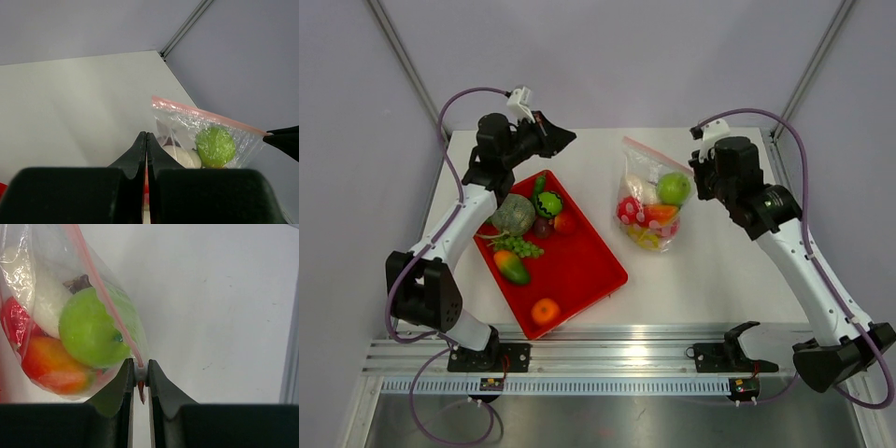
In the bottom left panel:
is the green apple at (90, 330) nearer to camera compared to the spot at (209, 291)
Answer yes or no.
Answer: yes
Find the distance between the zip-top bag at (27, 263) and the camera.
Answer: It's about 21.4 centimetres away.
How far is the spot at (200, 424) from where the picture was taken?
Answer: 3.3 centimetres.
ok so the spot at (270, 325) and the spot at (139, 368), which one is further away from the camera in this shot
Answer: The spot at (270, 325), I'd say.
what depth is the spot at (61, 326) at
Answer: Maybe 20.0 centimetres.
